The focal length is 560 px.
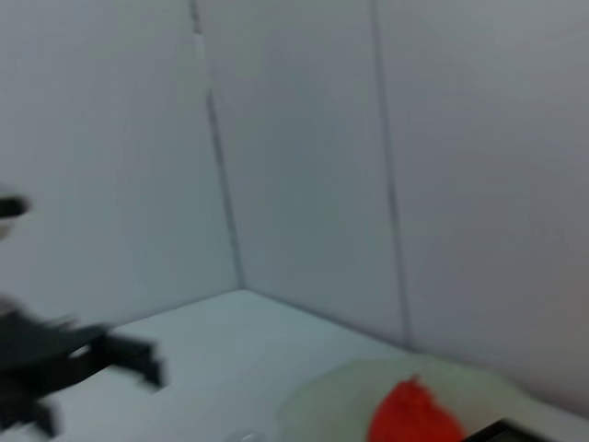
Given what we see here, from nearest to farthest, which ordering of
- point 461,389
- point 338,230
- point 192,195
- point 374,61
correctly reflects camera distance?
point 461,389
point 374,61
point 338,230
point 192,195

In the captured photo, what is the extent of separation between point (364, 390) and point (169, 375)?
280 mm

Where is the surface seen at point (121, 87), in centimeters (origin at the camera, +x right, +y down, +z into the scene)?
(-27.5, -20.6, 86.2)

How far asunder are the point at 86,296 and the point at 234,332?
0.815 feet

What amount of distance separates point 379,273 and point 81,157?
0.476 metres

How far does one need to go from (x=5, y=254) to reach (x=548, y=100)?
0.728m

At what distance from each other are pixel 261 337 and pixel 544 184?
0.442 m

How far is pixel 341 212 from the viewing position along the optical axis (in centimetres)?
76.3

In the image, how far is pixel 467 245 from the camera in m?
0.608

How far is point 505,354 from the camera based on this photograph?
1.976ft

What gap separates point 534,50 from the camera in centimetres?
49.4

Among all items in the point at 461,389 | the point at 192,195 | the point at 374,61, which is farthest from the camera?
the point at 192,195

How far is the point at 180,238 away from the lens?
3.143ft

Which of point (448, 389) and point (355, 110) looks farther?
point (355, 110)

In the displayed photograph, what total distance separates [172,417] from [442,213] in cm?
37.1

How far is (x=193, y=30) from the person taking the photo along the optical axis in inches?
35.97

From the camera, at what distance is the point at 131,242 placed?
908 mm

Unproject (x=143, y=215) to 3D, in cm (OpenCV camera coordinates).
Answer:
(-25.7, -1.0, 91.3)

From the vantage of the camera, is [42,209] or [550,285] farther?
[42,209]

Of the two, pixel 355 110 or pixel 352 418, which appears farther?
pixel 355 110

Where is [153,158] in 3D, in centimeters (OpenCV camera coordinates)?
(-24.0, -10.3, 90.9)

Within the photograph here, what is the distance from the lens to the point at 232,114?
0.903 metres

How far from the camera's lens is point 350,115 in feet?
2.301
